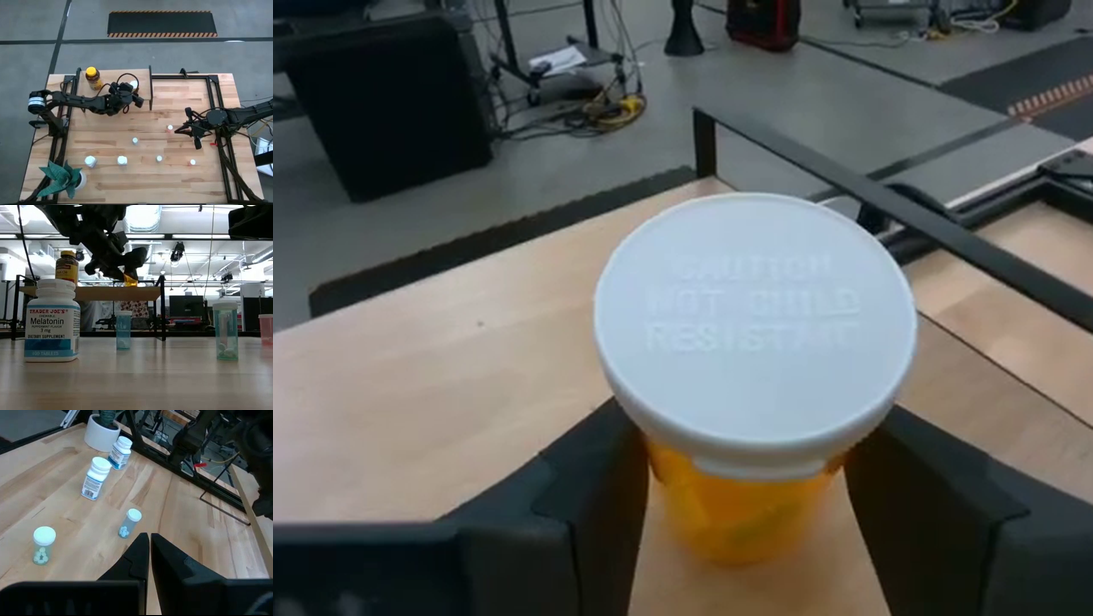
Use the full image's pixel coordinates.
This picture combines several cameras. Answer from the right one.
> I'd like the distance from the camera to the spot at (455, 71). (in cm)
Close to 215 cm.
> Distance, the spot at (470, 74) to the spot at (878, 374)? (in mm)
About 2471 mm apart.
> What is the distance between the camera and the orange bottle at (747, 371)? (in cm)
About 7 cm.
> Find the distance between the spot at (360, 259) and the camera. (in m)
1.89 m, roughly.
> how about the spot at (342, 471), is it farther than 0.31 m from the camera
no
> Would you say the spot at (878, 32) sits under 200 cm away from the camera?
no
